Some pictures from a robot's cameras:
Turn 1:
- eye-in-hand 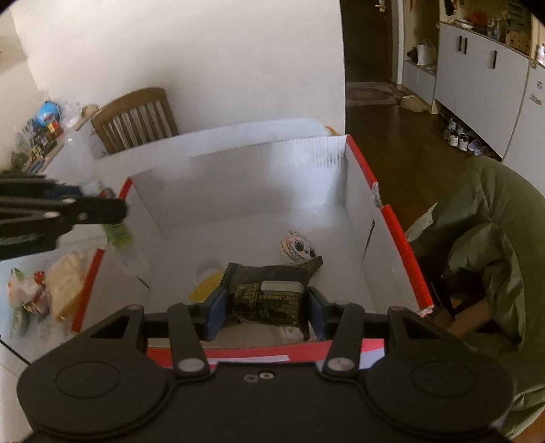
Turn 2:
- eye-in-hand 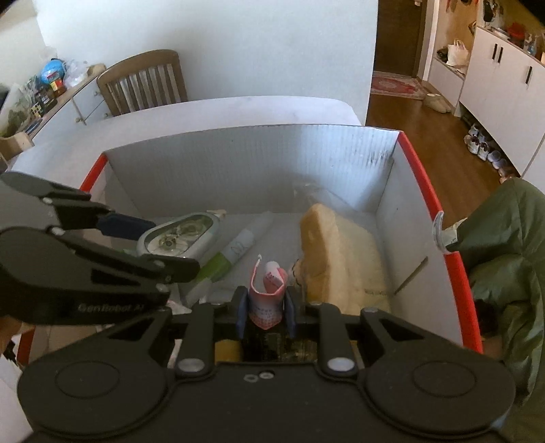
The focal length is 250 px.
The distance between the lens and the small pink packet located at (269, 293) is 4.8 inches.
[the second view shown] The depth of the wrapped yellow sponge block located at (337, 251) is 6.3 inches.
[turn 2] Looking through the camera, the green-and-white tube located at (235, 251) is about 9.0 inches away.
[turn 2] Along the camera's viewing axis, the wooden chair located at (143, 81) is 35.3 inches out.
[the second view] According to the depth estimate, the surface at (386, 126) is 60.9 inches from the camera.
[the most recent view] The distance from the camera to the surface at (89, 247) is 3.8 inches.
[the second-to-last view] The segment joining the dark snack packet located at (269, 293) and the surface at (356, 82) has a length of 114.0 inches.
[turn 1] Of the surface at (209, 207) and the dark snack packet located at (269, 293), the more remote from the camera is the surface at (209, 207).
